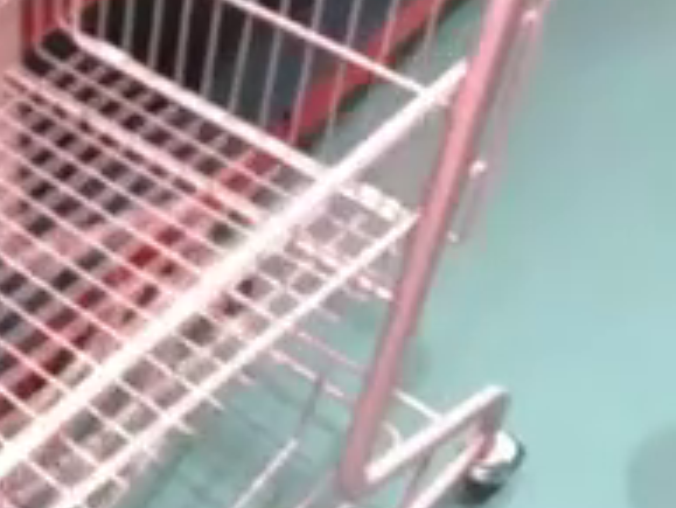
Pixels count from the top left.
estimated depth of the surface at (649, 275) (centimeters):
153.5
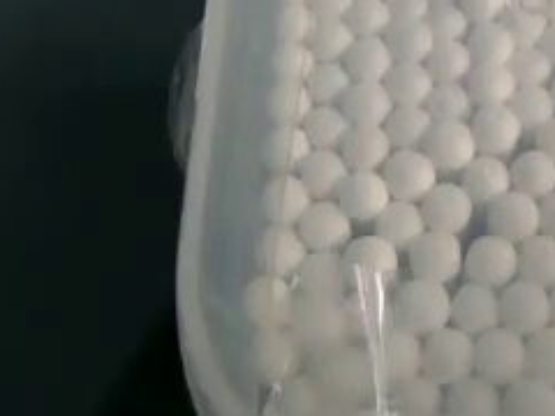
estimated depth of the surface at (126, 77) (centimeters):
18.0
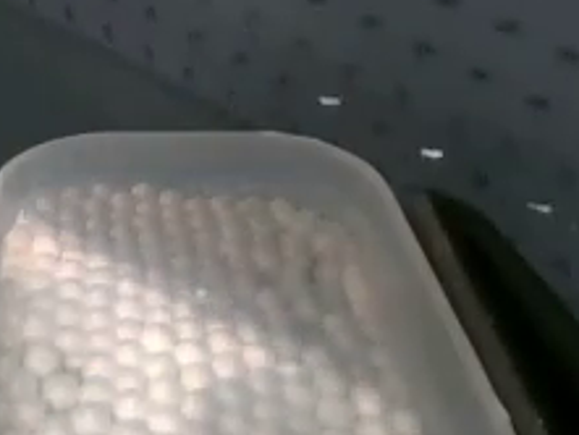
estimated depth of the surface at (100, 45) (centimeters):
46.4
